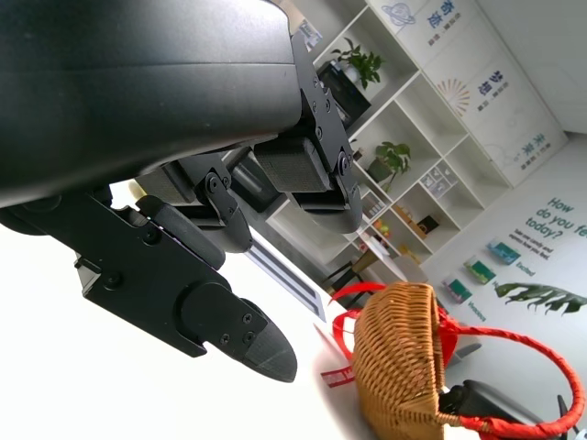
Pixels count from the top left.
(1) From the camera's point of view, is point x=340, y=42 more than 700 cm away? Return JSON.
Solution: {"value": false}
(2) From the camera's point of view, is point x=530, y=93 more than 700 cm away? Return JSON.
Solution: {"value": false}
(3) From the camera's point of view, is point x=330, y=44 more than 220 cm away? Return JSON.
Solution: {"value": true}
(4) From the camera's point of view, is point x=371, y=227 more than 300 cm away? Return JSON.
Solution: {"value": true}
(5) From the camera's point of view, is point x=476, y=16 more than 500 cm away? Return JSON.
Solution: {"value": false}
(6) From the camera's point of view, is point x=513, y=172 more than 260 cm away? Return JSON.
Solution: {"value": true}
